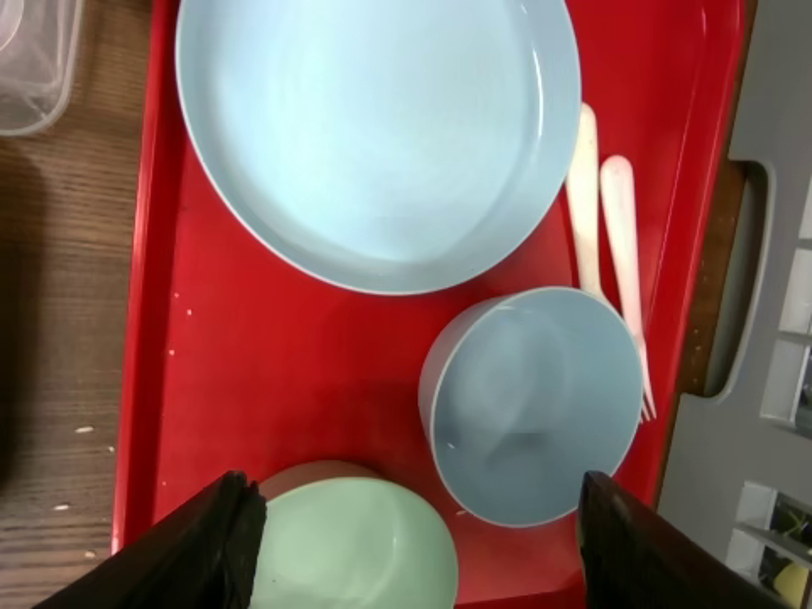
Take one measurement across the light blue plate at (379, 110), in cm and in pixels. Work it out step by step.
Real size ~ 17.7 cm
Edge pixels: (195, 147), (572, 147)
Apparent size = 572 - 195 = 377 px
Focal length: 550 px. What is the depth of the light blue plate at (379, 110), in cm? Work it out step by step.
Distance = focal length * real size / apparent size = 550 * 17.7 / 377 = 25.8 cm
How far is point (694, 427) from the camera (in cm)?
35.2
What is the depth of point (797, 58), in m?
0.308
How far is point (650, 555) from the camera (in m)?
0.066
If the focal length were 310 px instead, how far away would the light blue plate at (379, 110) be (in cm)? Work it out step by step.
Distance = focal length * real size / apparent size = 310 * 17.7 / 377 = 14.6 cm
